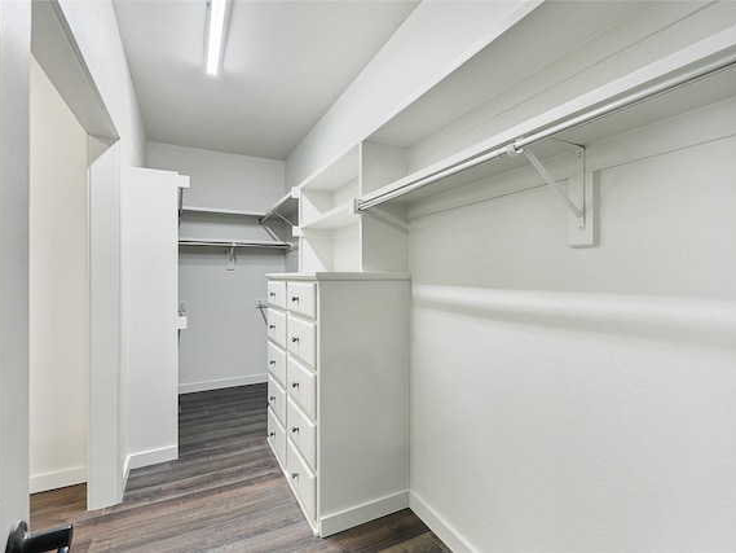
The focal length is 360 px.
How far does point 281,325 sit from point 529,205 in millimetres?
1636

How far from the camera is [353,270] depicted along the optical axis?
101 inches

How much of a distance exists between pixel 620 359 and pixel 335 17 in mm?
2170

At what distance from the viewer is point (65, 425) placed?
7.42 ft

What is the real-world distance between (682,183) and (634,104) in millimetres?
309

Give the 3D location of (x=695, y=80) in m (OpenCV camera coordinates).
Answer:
(0.61, -0.36, 0.65)

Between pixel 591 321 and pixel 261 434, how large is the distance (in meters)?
2.61

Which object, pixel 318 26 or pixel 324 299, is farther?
pixel 318 26

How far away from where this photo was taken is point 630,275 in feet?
3.26

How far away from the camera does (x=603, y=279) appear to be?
1.06 m

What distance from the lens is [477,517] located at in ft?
4.97

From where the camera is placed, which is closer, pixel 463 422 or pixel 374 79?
pixel 463 422

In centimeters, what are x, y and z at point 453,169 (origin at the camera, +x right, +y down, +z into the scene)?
(29, -37, 122)

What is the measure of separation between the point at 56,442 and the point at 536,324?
9.19ft

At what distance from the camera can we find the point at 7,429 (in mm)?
473

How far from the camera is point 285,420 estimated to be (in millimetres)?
2259

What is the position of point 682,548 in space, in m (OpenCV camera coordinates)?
(0.80, 0.69, 0.89)

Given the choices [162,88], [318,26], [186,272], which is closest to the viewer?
[318,26]

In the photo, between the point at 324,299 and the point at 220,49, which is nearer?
the point at 324,299

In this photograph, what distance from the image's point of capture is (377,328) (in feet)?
6.20

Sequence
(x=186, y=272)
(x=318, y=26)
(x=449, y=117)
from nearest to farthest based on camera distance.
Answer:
(x=449, y=117)
(x=318, y=26)
(x=186, y=272)

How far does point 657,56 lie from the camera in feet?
3.01

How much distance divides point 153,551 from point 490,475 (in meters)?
1.58
